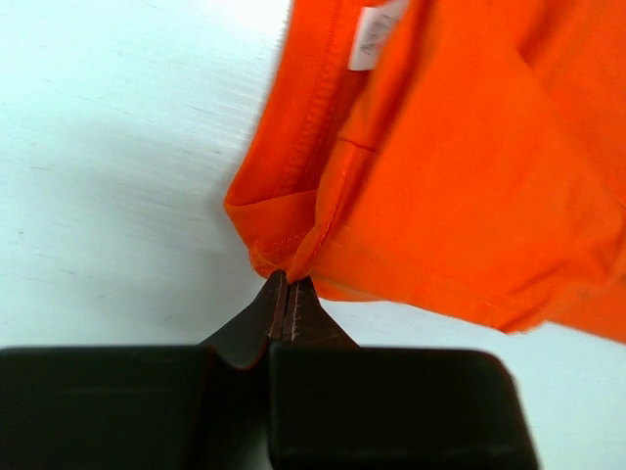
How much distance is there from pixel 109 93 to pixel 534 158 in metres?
0.193

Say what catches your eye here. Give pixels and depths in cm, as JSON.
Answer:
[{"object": "small white label", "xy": [375, 38], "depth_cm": 15.7}]

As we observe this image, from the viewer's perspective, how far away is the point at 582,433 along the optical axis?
0.868 feet

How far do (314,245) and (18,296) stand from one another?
0.145 metres

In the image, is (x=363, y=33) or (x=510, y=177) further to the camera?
(x=510, y=177)

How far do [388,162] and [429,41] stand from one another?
51mm

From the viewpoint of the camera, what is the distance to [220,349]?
0.077 meters

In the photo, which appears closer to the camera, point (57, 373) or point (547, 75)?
point (57, 373)

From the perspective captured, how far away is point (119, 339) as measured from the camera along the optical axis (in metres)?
0.197

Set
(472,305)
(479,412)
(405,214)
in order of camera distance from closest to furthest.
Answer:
1. (479,412)
2. (405,214)
3. (472,305)

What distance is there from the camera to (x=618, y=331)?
0.750 feet

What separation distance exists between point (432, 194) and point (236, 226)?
93 mm

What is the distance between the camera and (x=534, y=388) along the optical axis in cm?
24.4

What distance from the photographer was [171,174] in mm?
172

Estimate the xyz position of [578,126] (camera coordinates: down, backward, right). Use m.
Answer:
(-0.054, -0.182, 0.131)

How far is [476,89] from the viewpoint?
0.544 feet

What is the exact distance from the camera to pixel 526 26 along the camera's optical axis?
16.2 centimetres

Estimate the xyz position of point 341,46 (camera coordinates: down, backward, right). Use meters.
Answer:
(-0.079, -0.158, 0.015)
